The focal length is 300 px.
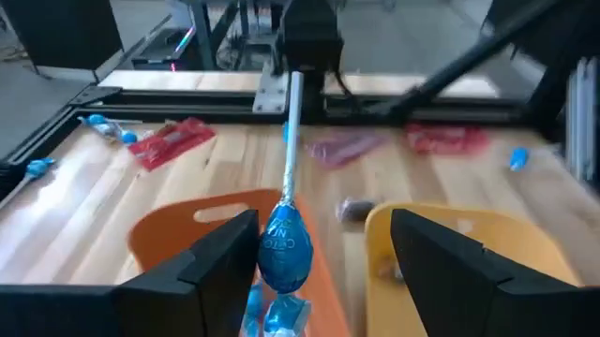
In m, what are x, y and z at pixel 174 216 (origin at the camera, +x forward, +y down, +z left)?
(0.259, 0.039, 0.109)

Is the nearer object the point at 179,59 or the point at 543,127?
the point at 543,127

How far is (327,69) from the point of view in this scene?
1.389 ft

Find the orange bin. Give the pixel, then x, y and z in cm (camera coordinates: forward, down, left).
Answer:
(178, 233), at (26.8, 5.5, 10.9)

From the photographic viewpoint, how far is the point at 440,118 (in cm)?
46.6

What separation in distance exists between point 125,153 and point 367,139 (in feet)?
1.141

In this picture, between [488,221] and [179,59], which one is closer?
[488,221]

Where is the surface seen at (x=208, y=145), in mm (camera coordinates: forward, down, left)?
(441, -37, 136)

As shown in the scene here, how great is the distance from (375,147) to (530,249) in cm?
23.1

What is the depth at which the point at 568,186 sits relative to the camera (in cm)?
37.8

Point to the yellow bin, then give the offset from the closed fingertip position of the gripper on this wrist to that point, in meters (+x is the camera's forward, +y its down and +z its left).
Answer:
(525, 248), offset (0.137, 0.045, -0.174)

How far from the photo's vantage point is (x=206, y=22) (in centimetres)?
140.7

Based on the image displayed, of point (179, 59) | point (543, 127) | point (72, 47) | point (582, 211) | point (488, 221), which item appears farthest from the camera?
point (72, 47)

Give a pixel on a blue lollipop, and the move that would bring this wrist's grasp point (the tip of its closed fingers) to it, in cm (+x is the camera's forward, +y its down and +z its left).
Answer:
(282, 245), offset (-1.3, 0.5, 1.6)

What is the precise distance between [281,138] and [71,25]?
2.779 m

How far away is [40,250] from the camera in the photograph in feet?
1.024

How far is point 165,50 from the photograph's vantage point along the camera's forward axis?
5.049 ft

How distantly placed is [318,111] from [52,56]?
3.072 meters

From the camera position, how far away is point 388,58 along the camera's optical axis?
2.792 meters

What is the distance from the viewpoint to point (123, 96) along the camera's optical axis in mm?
513
